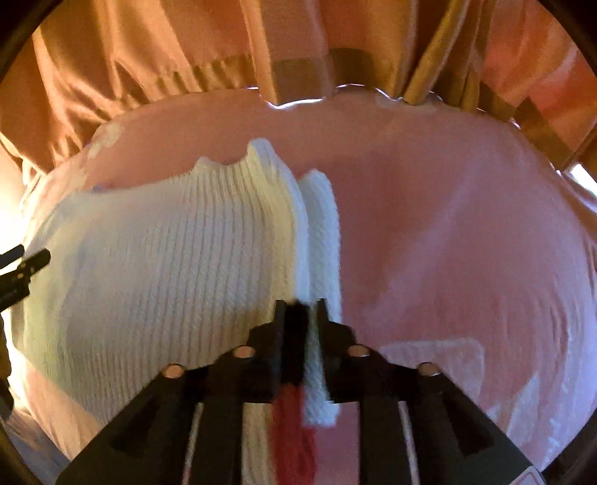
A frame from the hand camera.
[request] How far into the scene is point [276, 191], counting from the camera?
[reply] Close to 168 millimeters.
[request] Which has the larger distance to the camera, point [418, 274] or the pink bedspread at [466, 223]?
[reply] The pink bedspread at [466, 223] is further away.
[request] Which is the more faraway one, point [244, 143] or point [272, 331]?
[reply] Point [244, 143], it's more distant.
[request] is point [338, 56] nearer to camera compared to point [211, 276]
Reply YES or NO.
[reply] NO
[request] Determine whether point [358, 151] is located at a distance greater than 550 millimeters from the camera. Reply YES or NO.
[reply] NO
